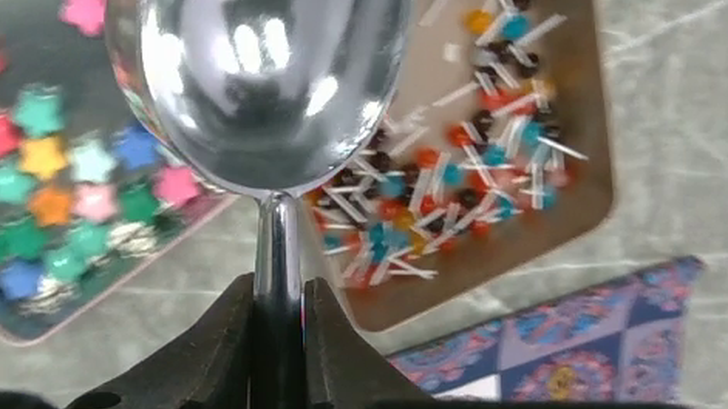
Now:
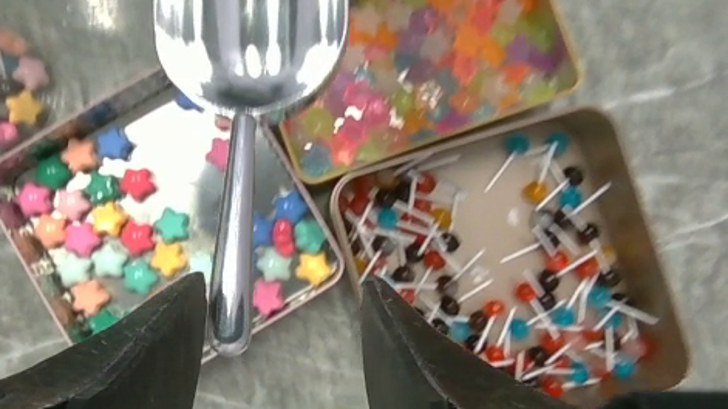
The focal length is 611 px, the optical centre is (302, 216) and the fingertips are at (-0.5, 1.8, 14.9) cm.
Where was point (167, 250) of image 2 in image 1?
[40, 148]
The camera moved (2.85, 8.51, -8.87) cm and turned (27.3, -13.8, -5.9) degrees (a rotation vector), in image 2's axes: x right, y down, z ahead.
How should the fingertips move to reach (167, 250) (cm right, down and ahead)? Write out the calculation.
In image 1: (40, 148)
Lens distortion: small
With the camera's turn undone = (40, 148) rotated by (-27.3, 13.8, 5.9) degrees = (187, 425)
Disparity in y = 425 − 250 = 175 px
Pixels from centre = 425 − 216 = 209 px
Depth = (focal length × move down − pixels from centre × move ahead) / disparity = (611 × 8.51 − 209 × (-8.87)) / 175 = (5199.61 − (-1853.83)) / 175 = 7053.44 / 175 = 40.3 cm
Right of the camera = (x − centre x) × depth / focal length = (167 − 302) × 40.3 / 611 = -8.9 cm
Down from the camera = (y − centre y) × depth / focal length = (250 − 216) × 40.3 / 611 = 2.2 cm
Offset = (right, down, depth) − fingertips = (-8.9, 2.2, 40.3) − (-0.5, 1.8, 14.9) = (-8.4, 0.4, 25.4) cm
Between the fingers? no
